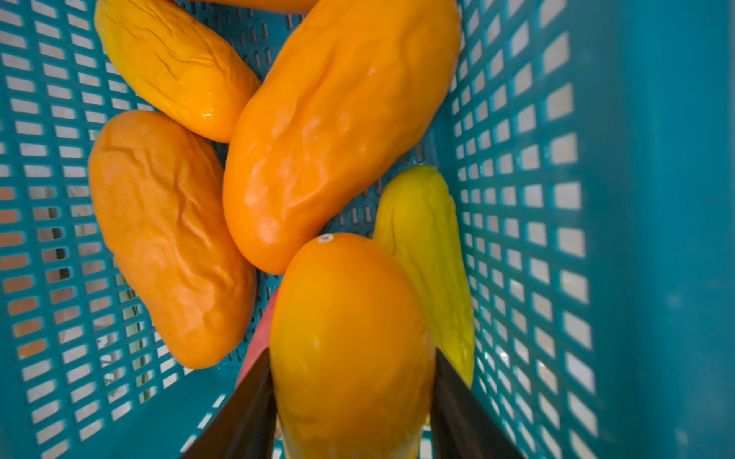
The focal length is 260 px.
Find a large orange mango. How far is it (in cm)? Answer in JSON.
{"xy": [345, 102], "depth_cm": 9.8}
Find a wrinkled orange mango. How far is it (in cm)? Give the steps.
Position in the image: (174, 61)
Endpoints: (143, 98), (200, 23)
Size in pixels = sqrt((200 - 143)^2 + (98 - 23)^2) = 94 px
Real size: about 4.9 cm
Distance from the camera = focal length * real size / size in pixels = 260 * 4.9 / 94 = 13.6 cm
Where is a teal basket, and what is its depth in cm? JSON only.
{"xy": [578, 140], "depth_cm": 5.7}
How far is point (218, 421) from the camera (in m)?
0.07
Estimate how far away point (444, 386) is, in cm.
7.5
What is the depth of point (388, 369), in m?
0.07
